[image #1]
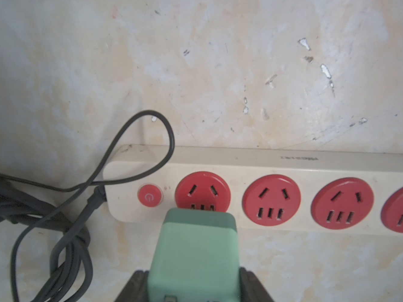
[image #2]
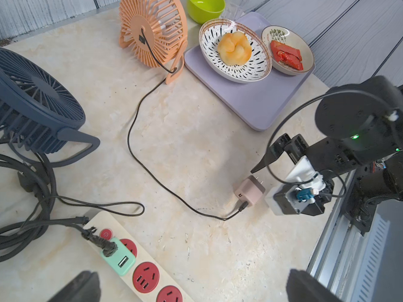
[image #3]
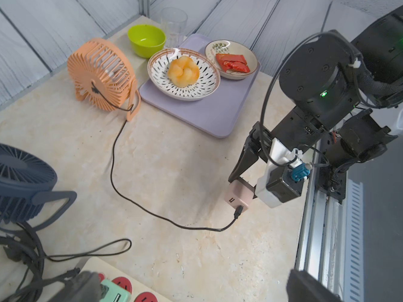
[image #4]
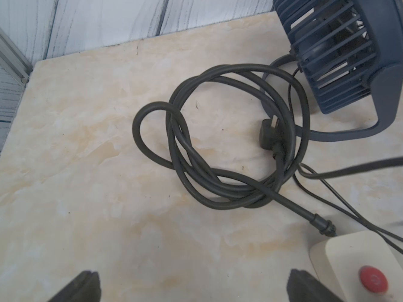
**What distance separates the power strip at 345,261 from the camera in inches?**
It's 6 inches away.

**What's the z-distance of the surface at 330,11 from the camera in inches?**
Looks like 6 inches.

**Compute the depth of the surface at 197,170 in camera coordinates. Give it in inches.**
7 inches or so.

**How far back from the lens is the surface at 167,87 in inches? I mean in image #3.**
It's about 22 inches away.

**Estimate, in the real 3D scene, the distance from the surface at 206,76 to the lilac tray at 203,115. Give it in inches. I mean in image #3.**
Roughly 5 inches.

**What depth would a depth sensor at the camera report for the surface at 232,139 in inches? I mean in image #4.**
Roughly 10 inches from the viewpoint.

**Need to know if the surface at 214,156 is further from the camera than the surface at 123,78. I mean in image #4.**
no

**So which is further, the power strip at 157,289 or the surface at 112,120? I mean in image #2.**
the surface at 112,120

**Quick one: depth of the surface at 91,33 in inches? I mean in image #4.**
Approximately 13 inches.

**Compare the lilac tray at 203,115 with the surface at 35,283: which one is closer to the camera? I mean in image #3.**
It's the surface at 35,283.

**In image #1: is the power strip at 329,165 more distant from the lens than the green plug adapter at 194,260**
yes

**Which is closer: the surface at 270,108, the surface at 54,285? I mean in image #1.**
That's the surface at 270,108.

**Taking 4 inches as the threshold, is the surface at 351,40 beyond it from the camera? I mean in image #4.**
yes

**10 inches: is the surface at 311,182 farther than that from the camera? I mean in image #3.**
yes

